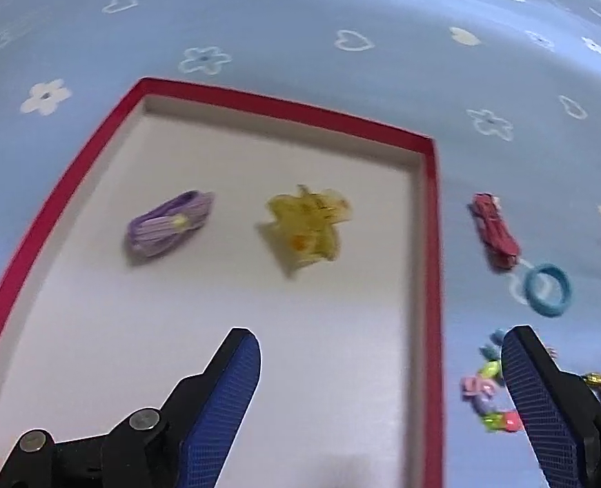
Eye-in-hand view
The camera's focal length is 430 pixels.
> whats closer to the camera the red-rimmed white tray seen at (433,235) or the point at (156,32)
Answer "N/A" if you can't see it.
The red-rimmed white tray seen at (433,235).
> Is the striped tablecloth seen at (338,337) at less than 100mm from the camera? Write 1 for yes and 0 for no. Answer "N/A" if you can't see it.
N/A
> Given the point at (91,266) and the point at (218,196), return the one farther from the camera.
The point at (218,196).
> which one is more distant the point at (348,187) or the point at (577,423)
The point at (348,187).
